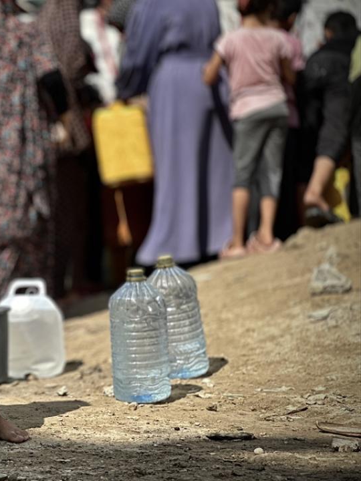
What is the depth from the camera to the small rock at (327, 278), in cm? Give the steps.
Edge pixels: (308, 284), (351, 284)
Actual size parallel to the image plane: about 22.8 cm
Apparent size = 351 - 308 = 43 px
Focal length: about 2130 px
Distance from the camera = focal length * actual size / apparent size = 2130 * 22.8 / 43 = 1129.4 cm
